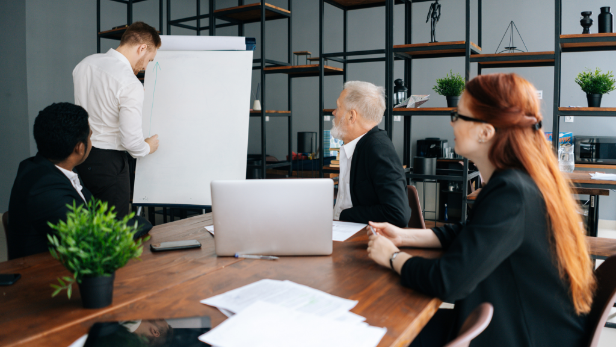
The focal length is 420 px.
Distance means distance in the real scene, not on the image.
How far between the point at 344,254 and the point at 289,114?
300 centimetres

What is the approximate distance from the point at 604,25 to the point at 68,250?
3.60 metres

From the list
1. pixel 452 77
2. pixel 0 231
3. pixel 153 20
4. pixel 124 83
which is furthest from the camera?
pixel 153 20

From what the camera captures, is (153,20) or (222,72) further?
(153,20)

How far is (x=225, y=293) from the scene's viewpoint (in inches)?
40.8

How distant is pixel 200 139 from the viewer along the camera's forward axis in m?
2.62

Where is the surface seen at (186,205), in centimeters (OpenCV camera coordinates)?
(-74, 19, 258)

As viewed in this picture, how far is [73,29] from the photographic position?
18.6 ft

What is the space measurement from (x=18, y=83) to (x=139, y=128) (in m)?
4.02

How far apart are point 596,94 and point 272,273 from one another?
3.07 m

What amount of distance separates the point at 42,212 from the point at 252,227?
66cm

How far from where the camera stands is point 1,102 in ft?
17.6

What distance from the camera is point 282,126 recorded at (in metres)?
7.80

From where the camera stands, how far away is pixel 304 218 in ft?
4.25

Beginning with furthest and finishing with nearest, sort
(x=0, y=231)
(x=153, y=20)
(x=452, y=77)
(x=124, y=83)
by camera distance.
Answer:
(x=153, y=20), (x=0, y=231), (x=452, y=77), (x=124, y=83)

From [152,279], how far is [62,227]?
35 cm

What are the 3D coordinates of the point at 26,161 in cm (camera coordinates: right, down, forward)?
(-97, -4, 145)

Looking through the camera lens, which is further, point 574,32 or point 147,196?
point 574,32

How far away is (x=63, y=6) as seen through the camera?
553 cm

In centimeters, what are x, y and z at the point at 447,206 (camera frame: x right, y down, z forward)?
(172, 40, 520)

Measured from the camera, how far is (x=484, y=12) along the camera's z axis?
5.96m

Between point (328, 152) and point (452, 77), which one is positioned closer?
point (452, 77)

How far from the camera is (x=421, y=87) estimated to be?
6504 millimetres
